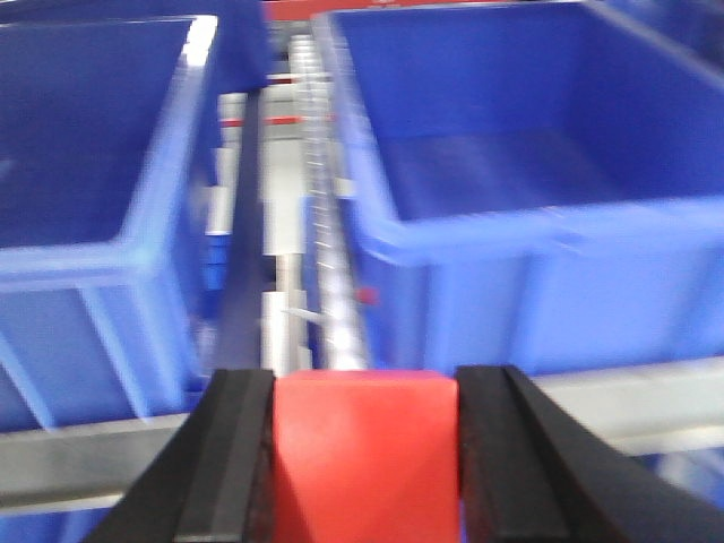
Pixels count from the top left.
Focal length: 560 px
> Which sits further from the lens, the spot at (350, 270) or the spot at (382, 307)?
the spot at (350, 270)
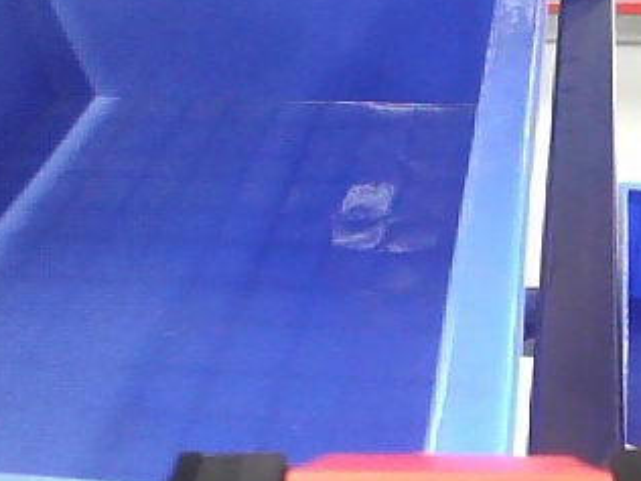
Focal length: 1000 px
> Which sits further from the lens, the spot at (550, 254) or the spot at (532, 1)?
the spot at (550, 254)
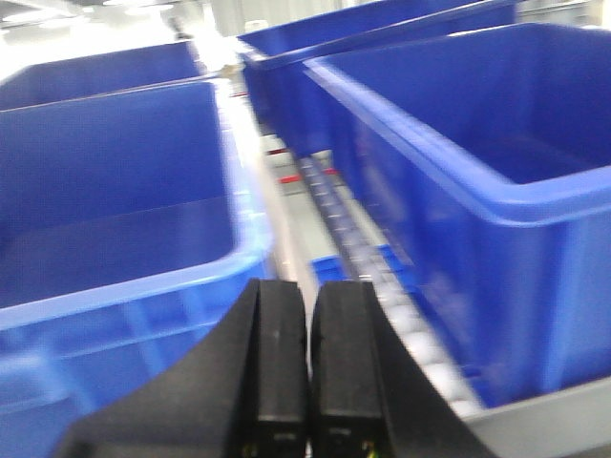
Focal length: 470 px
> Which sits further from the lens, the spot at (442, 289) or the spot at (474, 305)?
the spot at (442, 289)
